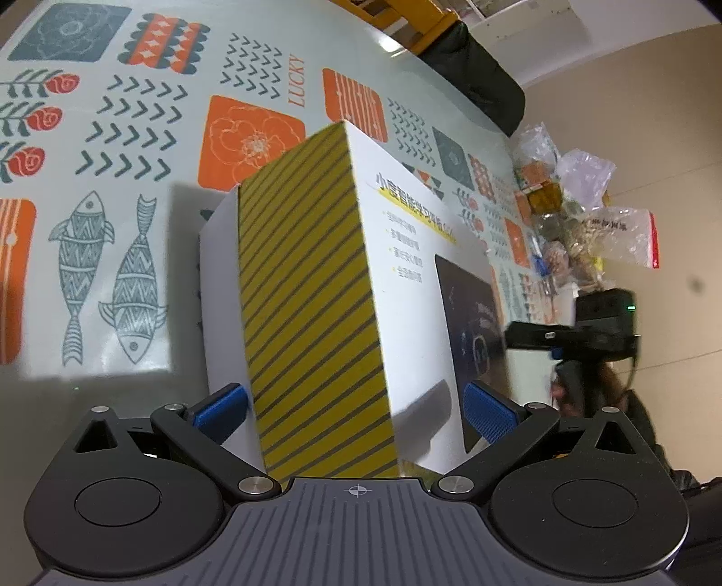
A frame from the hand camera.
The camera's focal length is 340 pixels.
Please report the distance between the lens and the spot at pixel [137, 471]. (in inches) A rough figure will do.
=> 2 in
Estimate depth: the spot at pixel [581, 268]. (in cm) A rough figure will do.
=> 75 cm
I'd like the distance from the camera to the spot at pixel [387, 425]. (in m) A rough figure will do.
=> 0.11 m
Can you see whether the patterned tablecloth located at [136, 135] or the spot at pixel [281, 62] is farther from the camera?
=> the spot at pixel [281, 62]
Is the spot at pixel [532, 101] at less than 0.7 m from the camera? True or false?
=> false
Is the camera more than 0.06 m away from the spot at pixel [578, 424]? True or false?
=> true
